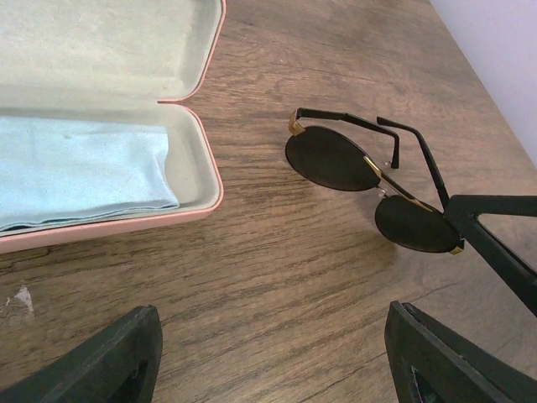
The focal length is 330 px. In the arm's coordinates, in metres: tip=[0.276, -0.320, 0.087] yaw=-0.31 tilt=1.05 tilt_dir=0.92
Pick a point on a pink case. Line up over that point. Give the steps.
Pink case: pixel (82, 59)
Going straight down, the gripper lands at: (192, 349)
Error right in the image ~ -0.079 m
Error up in the image ~ 0.122 m
Image right, in the arm's axes = (cos(yaw), sin(yaw)) = (cos(-0.31), sin(-0.31)) = (0.952, -0.305)
Image up, in the arm's axes = (-sin(yaw), cos(yaw)) = (0.305, 0.952)
Move = error right * image right + error up * image up = -0.079 * (0.952, -0.305) + 0.122 * (0.305, 0.952) = (-0.038, 0.140) m
New position = tip + move = (0.276, -0.320) + (-0.038, 0.140) = (0.238, -0.180) m
Length of the move = sqrt((-0.038)**2 + 0.140**2) = 0.145 m
Lined up to begin with (within 0.02 m)? 0.145 >= 0.02, so no
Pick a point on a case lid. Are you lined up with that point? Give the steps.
Case lid: pixel (135, 49)
Going straight down, the gripper lands at: (192, 349)
Error right in the image ~ -0.058 m
Error up in the image ~ 0.132 m
Image right, in the arm's axes = (cos(yaw), sin(yaw)) = (cos(-0.31), sin(-0.31)) = (0.952, -0.305)
Image up, in the arm's axes = (-sin(yaw), cos(yaw)) = (0.305, 0.952)
Move = error right * image right + error up * image up = -0.058 * (0.952, -0.305) + 0.132 * (0.305, 0.952) = (-0.015, 0.143) m
New position = tip + move = (0.276, -0.320) + (-0.015, 0.143) = (0.261, -0.177) m
Length of the move = sqrt((-0.015)**2 + 0.143**2) = 0.144 m
Lined up (within 0.02 m)? 0.144 >= 0.02, so no
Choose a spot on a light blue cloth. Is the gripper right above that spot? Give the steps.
Light blue cloth: pixel (70, 171)
Going straight down, the gripper lands at: (192, 349)
Error right in the image ~ -0.070 m
Error up in the image ~ 0.071 m
Image right, in the arm's axes = (cos(yaw), sin(yaw)) = (cos(-0.31), sin(-0.31)) = (0.952, -0.305)
Image up, in the arm's axes = (-sin(yaw), cos(yaw)) = (0.305, 0.952)
Move = error right * image right + error up * image up = -0.070 * (0.952, -0.305) + 0.071 * (0.305, 0.952) = (-0.045, 0.089) m
New position = tip + move = (0.276, -0.320) + (-0.045, 0.089) = (0.231, -0.231) m
Length of the move = sqrt((-0.045)**2 + 0.089**2) = 0.100 m
Lined up (within 0.02 m)? 0.100 >= 0.02, so no
